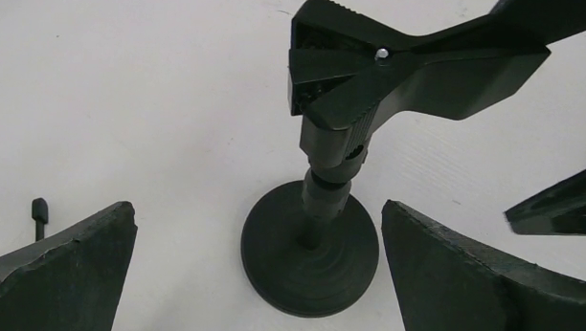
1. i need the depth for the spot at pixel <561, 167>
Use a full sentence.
Seen from the camera, the spot at pixel <561, 167> lies at a depth of 38 cm.
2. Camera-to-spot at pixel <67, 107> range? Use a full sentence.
Along the camera's viewing axis, the spot at pixel <67, 107> is 39 cm out.
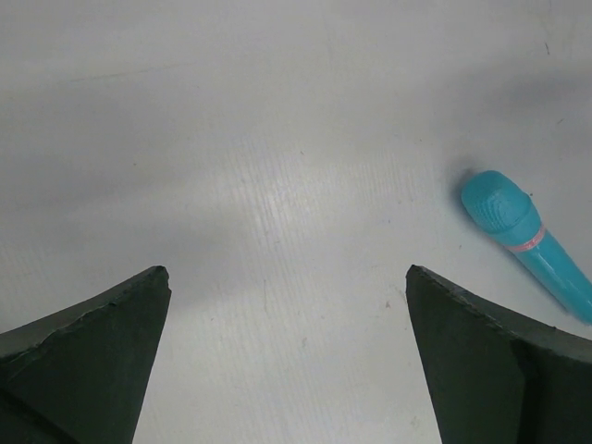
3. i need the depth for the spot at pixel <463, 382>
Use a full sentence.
Seen from the camera, the spot at pixel <463, 382> lies at a depth of 10 cm.
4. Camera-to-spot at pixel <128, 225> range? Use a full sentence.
Along the camera's viewing axis, the spot at pixel <128, 225> is 26 cm out.
